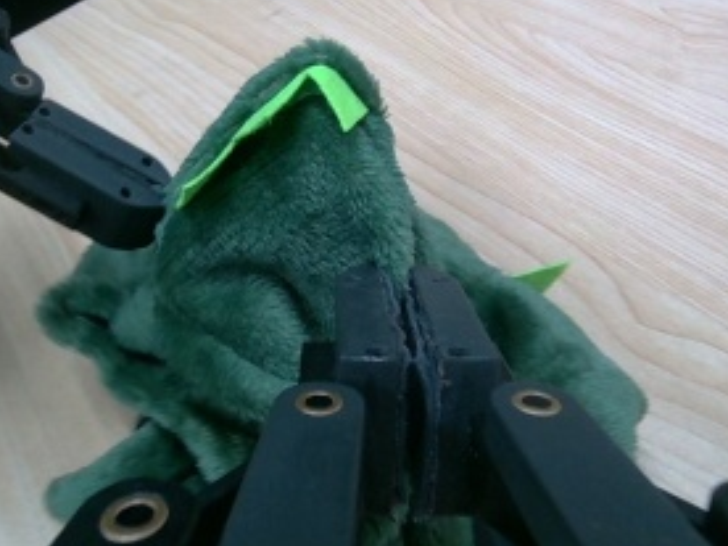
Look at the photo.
Query: Camera-to-spot at x=336, y=262 range (cm)? Roughly is fine. Number only.
Result: 12
Query: What's the as-the-crow-flies distance from the spot at x=597, y=280 to the spot at x=718, y=191 (cm)? Roughly is fine. Number only.
Result: 6
Query: Give the depth of the spot at x=718, y=191 relative to the camera. (Unit: cm) Roughly is fine. Number only.
Result: 21
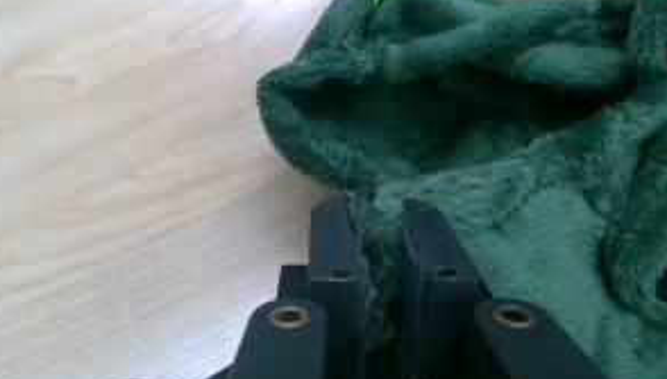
Query: Camera-to-spot at x=221, y=82 range (cm)? Roughly is fine. Number only.
Result: 19
Query: What's the as-the-crow-flies distance from the spot at x=625, y=194 to the spot at x=271, y=130 (cm)? Roughly is fine. Number only.
Result: 8
Query: Give the depth of the spot at x=271, y=130 relative to the camera. (Unit: cm) Roughly is fine. Number only.
Result: 12
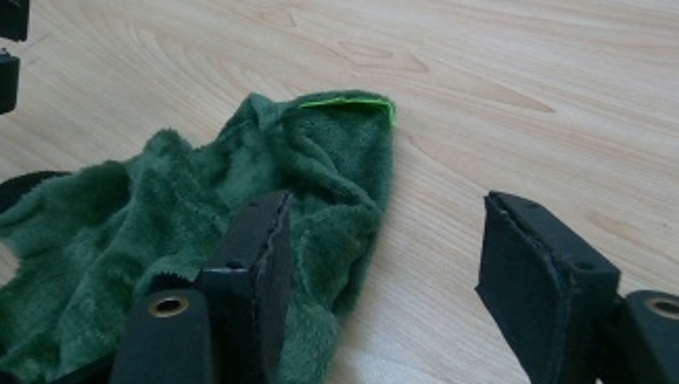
Query: Camera-to-spot at x=132, y=15 range (cm)? Roughly is fine. Number only.
Result: 34
Query: What's the as-the-crow-flies distance from the spot at x=414, y=228 to the spot at x=19, y=30 (cm)? Roughly is fine. Number only.
Result: 20
Query: Give the depth of the spot at x=414, y=228 relative to the camera. (Unit: cm) Roughly is fine. Number only.
Result: 20
